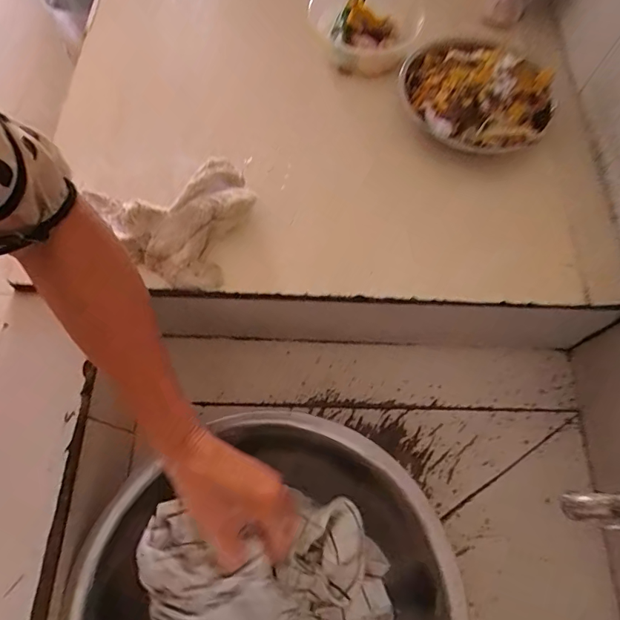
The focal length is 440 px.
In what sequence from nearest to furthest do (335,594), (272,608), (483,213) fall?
(272,608) → (335,594) → (483,213)

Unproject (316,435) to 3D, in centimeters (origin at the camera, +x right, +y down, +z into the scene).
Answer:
(0.6, 12.9, 45.6)

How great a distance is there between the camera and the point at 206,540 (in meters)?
0.35

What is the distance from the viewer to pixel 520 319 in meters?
0.49

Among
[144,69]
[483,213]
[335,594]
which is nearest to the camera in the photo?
[335,594]

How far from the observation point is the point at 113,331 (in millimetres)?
345

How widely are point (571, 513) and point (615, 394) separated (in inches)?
11.32

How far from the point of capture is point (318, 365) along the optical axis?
57.0 centimetres

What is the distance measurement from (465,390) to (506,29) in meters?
0.56

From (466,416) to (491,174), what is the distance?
300 millimetres

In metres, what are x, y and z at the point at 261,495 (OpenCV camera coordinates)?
(-0.038, 0.145, 0.347)

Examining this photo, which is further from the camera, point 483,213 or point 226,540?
point 483,213

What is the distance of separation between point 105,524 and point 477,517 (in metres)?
0.40

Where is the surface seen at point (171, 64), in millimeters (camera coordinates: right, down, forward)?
(-216, -384, 693)

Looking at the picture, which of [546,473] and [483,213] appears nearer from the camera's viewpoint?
[546,473]

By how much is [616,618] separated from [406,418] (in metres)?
0.29

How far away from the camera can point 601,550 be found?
0.48m

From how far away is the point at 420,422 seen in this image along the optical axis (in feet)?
1.79

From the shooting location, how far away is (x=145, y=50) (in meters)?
0.69

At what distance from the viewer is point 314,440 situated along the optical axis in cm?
46.0

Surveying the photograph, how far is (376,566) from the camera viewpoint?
1.572ft

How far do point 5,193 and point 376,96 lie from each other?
44.9cm

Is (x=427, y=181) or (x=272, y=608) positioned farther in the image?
(x=427, y=181)
